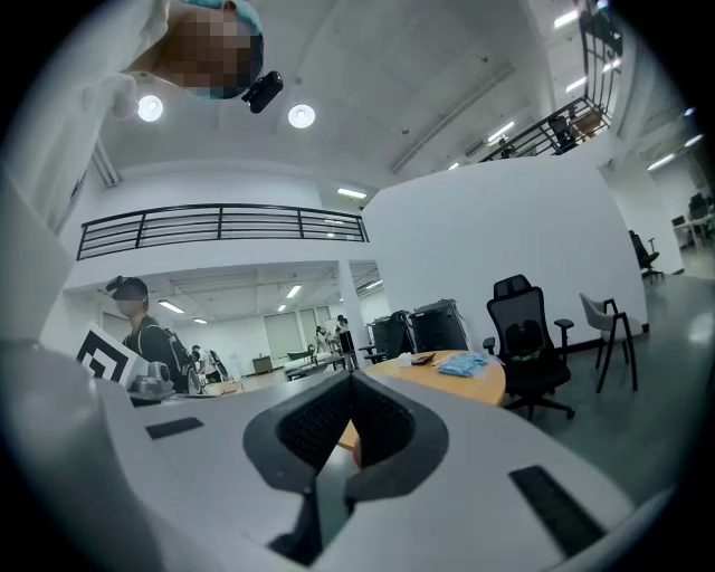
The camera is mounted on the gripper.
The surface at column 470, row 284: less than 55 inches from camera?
No.

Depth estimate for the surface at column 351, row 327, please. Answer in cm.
291.5 centimeters.

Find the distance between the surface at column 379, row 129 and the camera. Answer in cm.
392.6 centimeters.

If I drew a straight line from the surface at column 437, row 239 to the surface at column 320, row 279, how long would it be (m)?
2.878 meters.

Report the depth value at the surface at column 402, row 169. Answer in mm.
5532 millimeters.

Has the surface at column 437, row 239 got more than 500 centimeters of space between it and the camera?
No.

